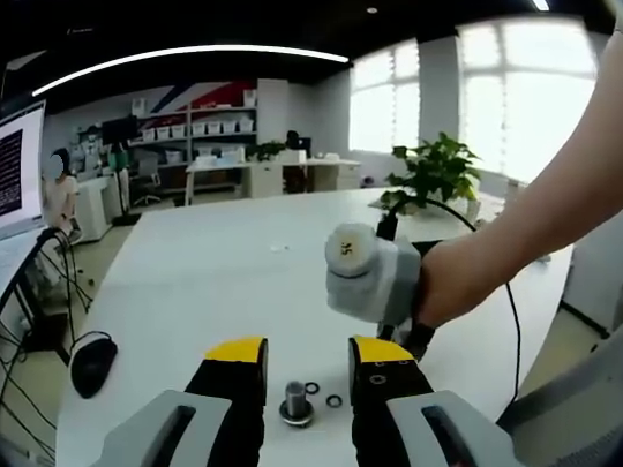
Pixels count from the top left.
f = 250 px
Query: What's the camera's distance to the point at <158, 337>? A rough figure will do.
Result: 31 centimeters
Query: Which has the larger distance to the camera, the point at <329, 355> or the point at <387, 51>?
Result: the point at <387, 51>
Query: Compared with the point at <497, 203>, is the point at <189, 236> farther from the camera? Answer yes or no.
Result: no
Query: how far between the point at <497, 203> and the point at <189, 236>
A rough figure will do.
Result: 179 centimeters
